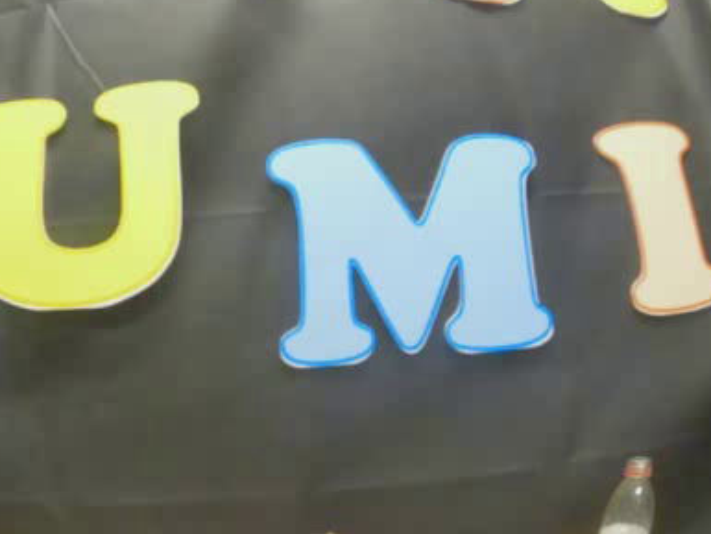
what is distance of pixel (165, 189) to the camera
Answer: 71.8 cm
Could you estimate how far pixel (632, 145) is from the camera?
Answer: 85.5 cm
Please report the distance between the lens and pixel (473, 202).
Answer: 79.6 cm
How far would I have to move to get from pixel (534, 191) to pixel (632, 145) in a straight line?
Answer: 22.3 cm
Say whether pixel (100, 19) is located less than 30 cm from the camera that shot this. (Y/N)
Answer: N
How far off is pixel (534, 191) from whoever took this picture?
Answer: 81.6 cm
